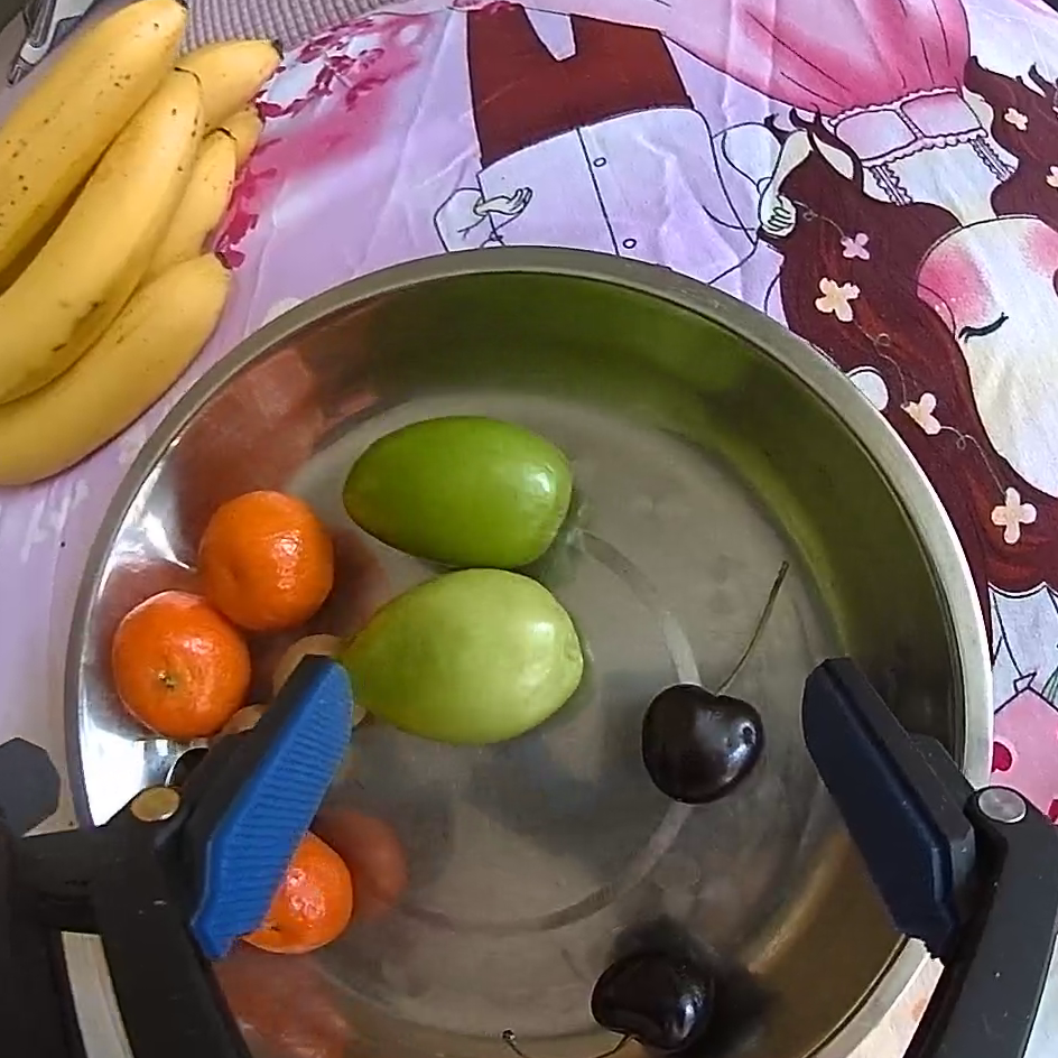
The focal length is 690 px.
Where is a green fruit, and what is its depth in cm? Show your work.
Pixel: (470, 669)
Opposite edges: (424, 582), (507, 740)
Apparent size = √((507 − 424)² + (740 − 582)²) = 178 px
Real size ≈ 3.8 cm
Distance from the camera = focal length × real size ÷ apparent size = 690 × 3.8 ÷ 178 = 14.7 cm
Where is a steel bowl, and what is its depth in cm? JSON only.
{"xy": [873, 426], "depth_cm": 13.8}
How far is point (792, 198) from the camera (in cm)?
19.4
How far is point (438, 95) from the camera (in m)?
0.241
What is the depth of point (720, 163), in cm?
20.6
